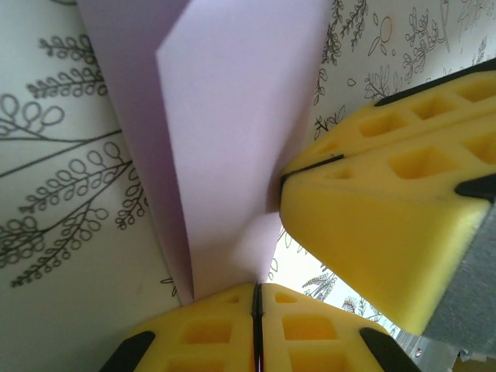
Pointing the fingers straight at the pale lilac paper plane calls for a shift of 6 millimeters left and 66 millimeters up.
